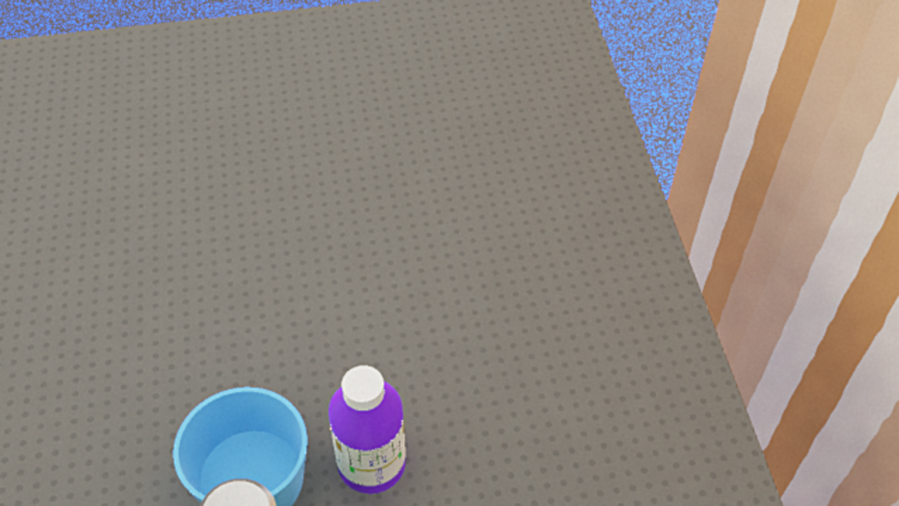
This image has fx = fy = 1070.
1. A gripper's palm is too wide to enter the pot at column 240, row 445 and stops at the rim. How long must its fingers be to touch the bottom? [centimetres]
5.2
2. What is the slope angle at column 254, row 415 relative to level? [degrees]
81
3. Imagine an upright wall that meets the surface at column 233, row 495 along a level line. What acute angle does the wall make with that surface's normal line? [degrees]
0
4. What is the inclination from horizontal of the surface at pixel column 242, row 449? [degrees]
0
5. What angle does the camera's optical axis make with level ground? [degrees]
53
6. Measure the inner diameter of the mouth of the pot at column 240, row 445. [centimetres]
9.5
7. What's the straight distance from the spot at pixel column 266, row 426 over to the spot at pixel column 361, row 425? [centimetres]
13.0
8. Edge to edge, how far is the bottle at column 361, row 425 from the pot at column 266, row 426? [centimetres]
2.0
